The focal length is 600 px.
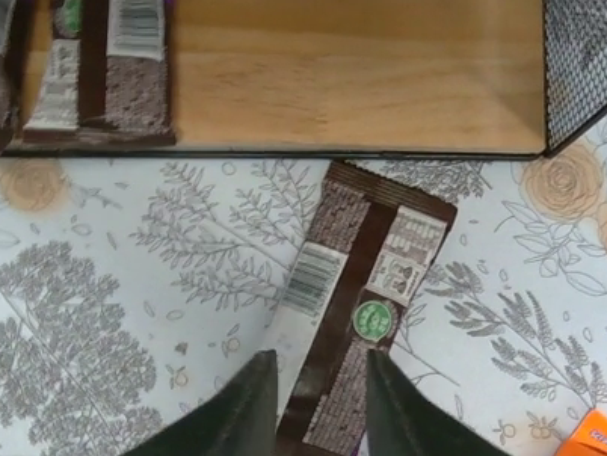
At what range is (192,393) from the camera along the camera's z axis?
266 millimetres

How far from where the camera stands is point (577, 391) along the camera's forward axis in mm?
261

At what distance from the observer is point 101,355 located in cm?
27.1

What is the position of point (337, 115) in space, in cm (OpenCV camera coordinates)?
(1.5, -5.0, 27.2)

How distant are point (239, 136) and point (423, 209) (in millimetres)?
89

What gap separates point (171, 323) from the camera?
272 mm

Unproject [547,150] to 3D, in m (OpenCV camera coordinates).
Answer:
(0.112, -0.036, 0.272)

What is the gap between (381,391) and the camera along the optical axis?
0.11 m

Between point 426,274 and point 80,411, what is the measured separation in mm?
169

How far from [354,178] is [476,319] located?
0.282ft

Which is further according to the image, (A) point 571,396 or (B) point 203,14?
(B) point 203,14

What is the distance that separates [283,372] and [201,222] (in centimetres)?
7.9

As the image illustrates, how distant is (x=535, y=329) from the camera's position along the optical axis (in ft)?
0.87

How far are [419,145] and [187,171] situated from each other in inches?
4.24

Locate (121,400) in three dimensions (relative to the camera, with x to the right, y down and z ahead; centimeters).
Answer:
(-8.3, 7.9, 26.7)

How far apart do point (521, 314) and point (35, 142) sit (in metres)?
0.23

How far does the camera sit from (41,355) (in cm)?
27.1

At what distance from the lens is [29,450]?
26.4 cm

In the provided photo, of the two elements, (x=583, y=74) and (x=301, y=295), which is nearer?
(x=301, y=295)

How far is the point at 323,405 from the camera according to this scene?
25.0 centimetres
